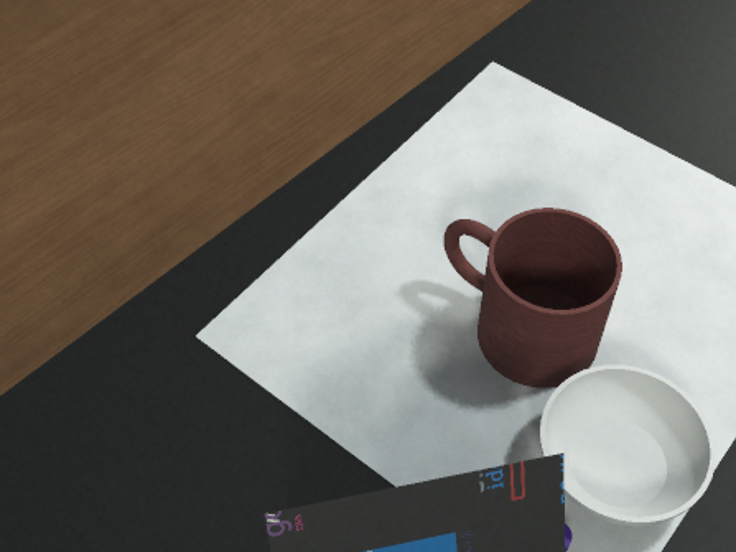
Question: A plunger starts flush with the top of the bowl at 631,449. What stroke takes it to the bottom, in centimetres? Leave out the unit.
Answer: 2.8

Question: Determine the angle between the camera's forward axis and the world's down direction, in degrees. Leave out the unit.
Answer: 36

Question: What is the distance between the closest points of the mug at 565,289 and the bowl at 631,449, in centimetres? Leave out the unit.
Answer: 1.2

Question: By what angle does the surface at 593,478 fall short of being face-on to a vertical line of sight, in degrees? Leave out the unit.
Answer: 0

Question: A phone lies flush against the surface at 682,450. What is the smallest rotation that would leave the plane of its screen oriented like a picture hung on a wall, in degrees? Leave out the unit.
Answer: 42

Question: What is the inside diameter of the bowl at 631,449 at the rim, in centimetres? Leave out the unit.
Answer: 9.0

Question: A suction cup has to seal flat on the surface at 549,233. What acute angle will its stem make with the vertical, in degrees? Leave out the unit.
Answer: 90

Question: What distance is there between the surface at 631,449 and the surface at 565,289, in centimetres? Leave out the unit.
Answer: 11.5

